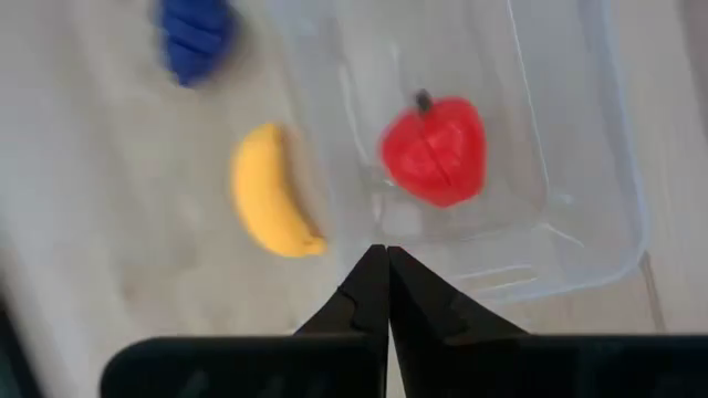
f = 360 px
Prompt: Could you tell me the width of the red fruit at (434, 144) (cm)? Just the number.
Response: 5.5

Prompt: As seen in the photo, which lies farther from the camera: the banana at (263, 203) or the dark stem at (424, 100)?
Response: banana

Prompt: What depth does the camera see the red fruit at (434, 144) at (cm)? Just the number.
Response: 17.7

